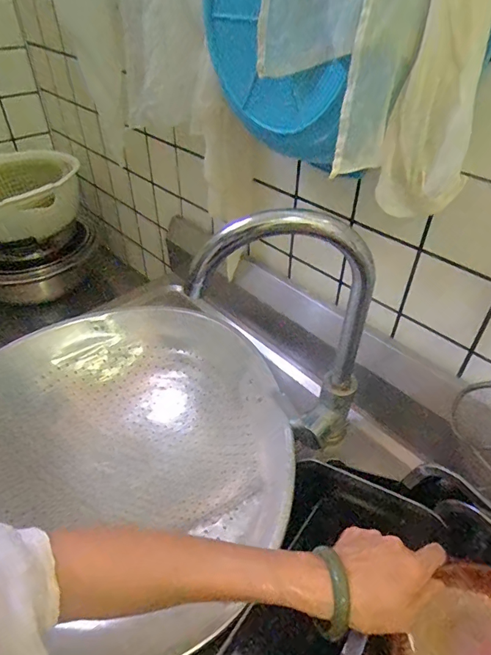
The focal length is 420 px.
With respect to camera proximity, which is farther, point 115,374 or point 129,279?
point 129,279

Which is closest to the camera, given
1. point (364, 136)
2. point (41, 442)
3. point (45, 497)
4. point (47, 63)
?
point (364, 136)

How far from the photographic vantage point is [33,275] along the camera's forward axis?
1023 mm

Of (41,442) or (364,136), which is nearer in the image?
(364,136)

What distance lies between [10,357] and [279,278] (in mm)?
477

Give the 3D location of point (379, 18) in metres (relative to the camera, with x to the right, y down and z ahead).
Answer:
(0.098, -0.226, 0.310)

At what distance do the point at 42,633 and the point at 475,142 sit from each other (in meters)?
0.56

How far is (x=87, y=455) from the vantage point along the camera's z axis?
698 mm

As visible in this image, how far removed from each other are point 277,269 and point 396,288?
0.684 feet

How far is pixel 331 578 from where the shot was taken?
33.9 cm

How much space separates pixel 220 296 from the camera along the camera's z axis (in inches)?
30.16

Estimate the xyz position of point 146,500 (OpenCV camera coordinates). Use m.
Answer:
(-0.147, 0.258, 0.633)

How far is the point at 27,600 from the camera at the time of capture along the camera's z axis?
275 millimetres

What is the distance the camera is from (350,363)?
0.53 meters

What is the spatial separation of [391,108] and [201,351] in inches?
20.71

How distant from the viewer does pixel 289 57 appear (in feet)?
1.23

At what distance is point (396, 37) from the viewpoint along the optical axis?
319mm

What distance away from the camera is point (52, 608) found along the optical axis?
30.4 centimetres

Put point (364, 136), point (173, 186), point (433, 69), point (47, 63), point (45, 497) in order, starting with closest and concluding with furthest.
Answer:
point (433, 69), point (364, 136), point (45, 497), point (173, 186), point (47, 63)

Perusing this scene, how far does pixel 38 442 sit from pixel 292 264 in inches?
19.95

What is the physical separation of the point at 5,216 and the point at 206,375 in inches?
23.86

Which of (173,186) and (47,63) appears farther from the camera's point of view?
(47,63)

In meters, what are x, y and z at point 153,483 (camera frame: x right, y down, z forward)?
(-0.142, 0.241, 0.656)
